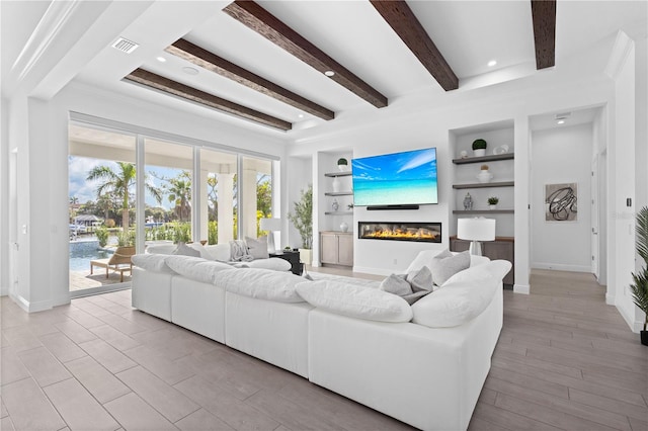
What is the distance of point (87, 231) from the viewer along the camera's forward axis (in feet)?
15.3

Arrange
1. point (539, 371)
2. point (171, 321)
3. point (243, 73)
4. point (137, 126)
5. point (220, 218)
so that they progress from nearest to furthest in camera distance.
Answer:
1. point (539, 371)
2. point (171, 321)
3. point (243, 73)
4. point (137, 126)
5. point (220, 218)

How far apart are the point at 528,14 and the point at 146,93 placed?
4.79m

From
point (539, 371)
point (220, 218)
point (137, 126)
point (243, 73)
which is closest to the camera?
point (539, 371)

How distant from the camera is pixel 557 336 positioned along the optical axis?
118 inches

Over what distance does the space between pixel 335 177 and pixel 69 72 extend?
5.11 metres

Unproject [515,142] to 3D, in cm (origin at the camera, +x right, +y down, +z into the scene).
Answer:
(286, -110, 479)

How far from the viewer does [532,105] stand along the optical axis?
15.3 feet

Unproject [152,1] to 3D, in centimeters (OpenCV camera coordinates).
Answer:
(-124, -155, 232)

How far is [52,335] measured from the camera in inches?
122

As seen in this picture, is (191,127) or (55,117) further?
(191,127)

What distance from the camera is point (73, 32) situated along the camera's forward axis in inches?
109

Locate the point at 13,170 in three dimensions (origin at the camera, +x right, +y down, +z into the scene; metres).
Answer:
(-4.46, -0.65, 4.61)

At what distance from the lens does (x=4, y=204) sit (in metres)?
4.66

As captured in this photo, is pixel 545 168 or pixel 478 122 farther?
pixel 545 168

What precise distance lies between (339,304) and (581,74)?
4.39m

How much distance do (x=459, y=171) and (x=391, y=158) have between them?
1229 millimetres

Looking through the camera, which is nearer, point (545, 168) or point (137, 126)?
point (137, 126)

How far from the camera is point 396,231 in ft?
19.9

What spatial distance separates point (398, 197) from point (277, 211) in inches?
119

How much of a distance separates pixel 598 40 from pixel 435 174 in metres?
2.52

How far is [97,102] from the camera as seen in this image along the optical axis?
4559mm

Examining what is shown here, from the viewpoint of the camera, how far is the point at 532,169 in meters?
6.40
